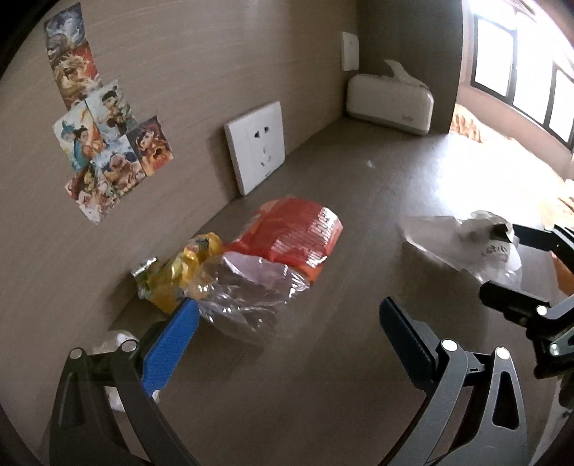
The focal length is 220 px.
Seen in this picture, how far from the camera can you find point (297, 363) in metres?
0.128

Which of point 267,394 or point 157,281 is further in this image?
point 157,281

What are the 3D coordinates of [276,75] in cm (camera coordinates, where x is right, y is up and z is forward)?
(-1.3, 19.0, 20.4)

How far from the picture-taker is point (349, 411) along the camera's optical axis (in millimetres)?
102

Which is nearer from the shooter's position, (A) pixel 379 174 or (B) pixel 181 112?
(B) pixel 181 112

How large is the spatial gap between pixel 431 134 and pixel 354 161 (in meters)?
0.243

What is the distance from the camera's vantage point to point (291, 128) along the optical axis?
275mm

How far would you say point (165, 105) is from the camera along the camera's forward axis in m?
0.127

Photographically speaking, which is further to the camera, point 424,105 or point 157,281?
point 424,105

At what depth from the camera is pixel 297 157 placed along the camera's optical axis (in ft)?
0.947

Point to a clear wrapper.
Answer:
(248, 298)

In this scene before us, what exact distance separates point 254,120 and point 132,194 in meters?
0.139

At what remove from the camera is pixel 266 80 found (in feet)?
0.647

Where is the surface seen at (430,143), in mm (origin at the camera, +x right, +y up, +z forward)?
(263, 177, 316)

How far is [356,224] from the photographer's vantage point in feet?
0.662

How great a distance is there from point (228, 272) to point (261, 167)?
6.20 inches

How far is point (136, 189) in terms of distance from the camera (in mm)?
139

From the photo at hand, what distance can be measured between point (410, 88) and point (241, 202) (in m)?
0.360
